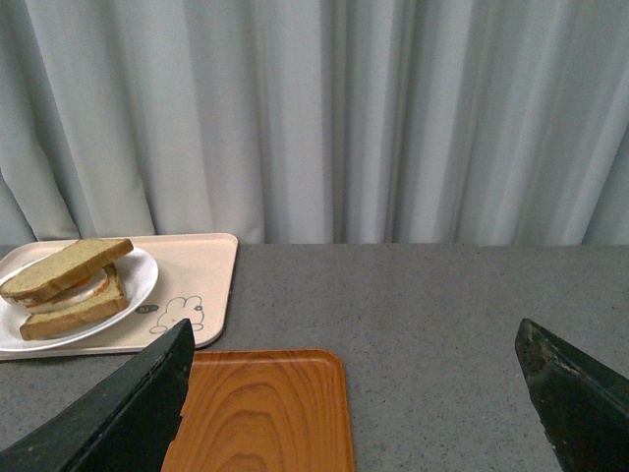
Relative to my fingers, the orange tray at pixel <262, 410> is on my left.
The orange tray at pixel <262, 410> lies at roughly 39.7 centimetres from the camera.
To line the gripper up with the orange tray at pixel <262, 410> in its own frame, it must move 27.9 centimetres down.
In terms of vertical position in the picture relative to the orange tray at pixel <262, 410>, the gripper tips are further up.
